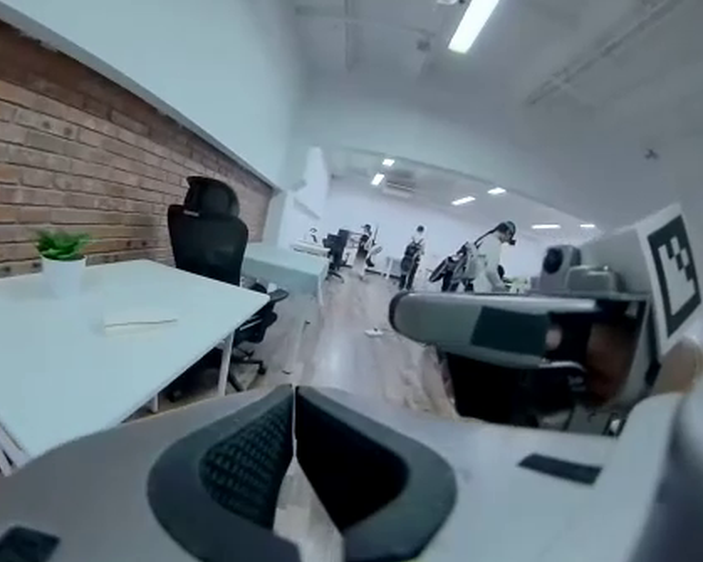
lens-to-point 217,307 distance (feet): 2.1
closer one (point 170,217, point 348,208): point 170,217
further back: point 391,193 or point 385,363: point 391,193
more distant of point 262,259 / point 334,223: point 334,223
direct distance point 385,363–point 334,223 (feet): 12.3
